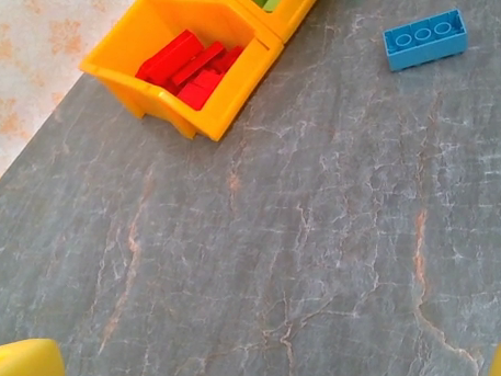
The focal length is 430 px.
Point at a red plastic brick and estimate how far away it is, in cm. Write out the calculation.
Pixel: (215, 50)
Edges: (173, 83), (221, 45)
Apparent span = sqrt((221 - 173)^2 + (83 - 45)^2) = 61 px
True span ≈ 6.4 cm
Distance = focal length * true span / apparent span = 430 * 6.4 / 61 = 45.1 cm
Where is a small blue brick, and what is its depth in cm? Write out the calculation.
Pixel: (430, 40)
Edges: (420, 21), (432, 61)
Apparent span = sqrt((432 - 420)^2 + (61 - 21)^2) = 42 px
True span ≈ 3.8 cm
Distance = focal length * true span / apparent span = 430 * 3.8 / 42 = 38.9 cm
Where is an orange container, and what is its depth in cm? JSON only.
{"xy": [161, 13], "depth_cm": 48.3}
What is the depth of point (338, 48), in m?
0.427
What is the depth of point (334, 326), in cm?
29.7
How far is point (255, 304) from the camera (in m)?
0.329
